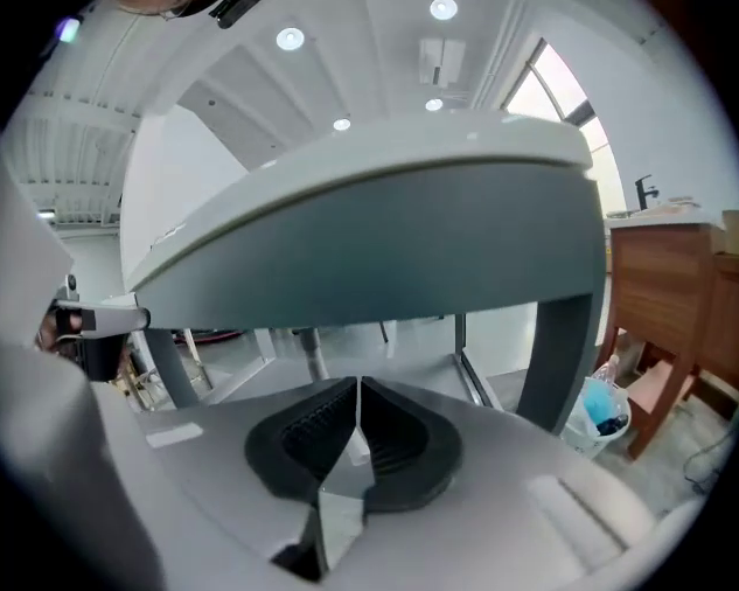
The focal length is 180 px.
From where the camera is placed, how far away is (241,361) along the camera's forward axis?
81.6 centimetres

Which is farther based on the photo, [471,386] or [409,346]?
[409,346]

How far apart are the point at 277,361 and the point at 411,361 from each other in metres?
0.506

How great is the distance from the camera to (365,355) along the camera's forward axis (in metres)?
0.769

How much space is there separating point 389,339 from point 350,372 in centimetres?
30.1

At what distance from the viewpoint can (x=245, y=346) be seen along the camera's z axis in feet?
3.303

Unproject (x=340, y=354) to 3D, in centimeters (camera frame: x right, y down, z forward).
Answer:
(-13.9, 28.2, 81.2)

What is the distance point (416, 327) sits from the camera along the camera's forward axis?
3.190 ft

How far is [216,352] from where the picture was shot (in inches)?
37.46

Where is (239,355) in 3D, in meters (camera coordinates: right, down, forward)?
(-0.769, 0.362, 0.879)

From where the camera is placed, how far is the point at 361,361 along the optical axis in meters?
0.722

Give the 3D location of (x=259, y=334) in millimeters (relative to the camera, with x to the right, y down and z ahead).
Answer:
(-387, 140, 557)

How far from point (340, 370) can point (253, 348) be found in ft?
2.187

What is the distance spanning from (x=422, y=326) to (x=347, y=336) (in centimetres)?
43.5

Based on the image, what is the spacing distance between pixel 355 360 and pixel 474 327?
61.5cm

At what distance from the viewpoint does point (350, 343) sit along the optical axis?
915 millimetres

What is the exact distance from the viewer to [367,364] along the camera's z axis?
689 mm

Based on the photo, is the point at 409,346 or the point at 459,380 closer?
the point at 459,380

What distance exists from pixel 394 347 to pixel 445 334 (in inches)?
10.24

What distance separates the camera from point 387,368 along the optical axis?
644 mm
